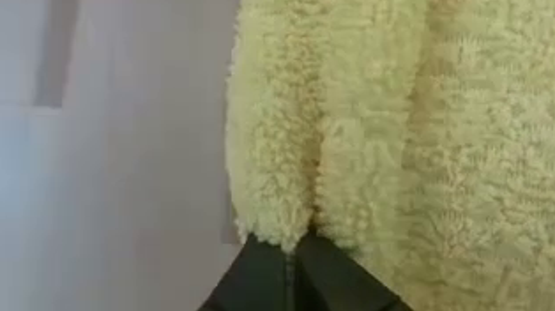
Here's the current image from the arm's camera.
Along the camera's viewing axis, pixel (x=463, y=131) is 11 centimetres out.
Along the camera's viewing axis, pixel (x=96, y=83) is 13 centimetres out.
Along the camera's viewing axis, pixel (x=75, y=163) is 13 centimetres out.
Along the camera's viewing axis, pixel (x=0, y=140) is 13 centimetres out.
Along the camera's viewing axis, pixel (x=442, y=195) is 11 centimetres out.
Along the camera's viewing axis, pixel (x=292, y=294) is 9 centimetres out.
